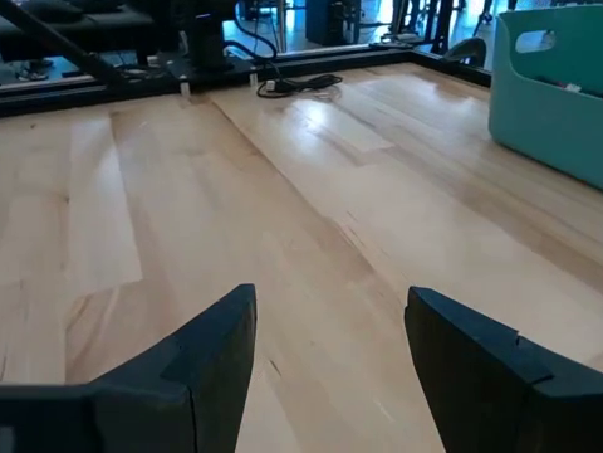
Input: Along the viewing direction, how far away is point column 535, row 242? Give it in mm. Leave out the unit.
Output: 297
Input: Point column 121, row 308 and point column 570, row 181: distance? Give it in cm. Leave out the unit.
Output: 39.1
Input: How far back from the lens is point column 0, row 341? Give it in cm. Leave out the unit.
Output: 22.1
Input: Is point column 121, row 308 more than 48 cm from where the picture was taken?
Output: no
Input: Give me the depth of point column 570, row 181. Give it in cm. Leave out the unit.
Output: 37.4
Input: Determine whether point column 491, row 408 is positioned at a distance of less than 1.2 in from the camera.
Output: no
